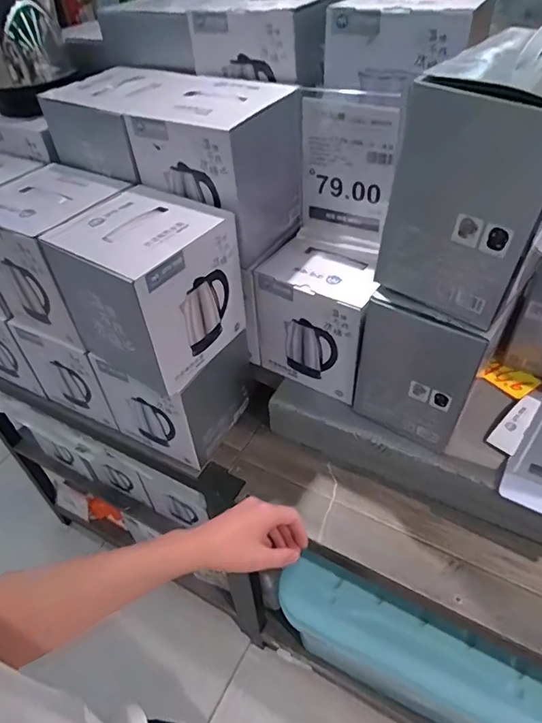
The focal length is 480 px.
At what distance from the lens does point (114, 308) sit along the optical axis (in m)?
0.604

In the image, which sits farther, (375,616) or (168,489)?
(168,489)

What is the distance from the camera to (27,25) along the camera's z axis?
84.5cm

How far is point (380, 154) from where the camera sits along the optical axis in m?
0.656

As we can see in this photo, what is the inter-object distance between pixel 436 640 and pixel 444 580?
1.022 feet

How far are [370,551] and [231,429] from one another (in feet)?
1.027

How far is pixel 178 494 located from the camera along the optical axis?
106.8 cm

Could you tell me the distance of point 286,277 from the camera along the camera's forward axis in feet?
2.322

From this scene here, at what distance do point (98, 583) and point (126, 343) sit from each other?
0.313 metres

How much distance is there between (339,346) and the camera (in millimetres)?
716

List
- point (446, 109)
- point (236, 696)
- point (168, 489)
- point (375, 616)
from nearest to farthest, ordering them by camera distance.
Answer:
point (446, 109) → point (375, 616) → point (168, 489) → point (236, 696)

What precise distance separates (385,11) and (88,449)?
0.940 m

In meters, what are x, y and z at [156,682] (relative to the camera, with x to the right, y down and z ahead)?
(-0.329, 0.926, 1.370)

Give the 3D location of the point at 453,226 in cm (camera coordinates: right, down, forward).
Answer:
(19.4, -14.3, 50.3)

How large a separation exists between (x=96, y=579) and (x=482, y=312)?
19.29 inches

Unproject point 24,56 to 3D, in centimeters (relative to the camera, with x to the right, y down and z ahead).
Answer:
(-45.4, -56.2, 87.4)

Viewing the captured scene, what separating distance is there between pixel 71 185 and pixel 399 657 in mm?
1036

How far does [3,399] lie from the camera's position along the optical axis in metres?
1.099

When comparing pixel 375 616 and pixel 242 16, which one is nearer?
pixel 242 16

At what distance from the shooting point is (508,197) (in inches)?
18.05

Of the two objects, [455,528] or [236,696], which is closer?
[455,528]

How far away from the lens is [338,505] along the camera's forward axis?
30.15 inches

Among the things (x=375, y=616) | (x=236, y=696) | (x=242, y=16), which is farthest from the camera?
(x=236, y=696)
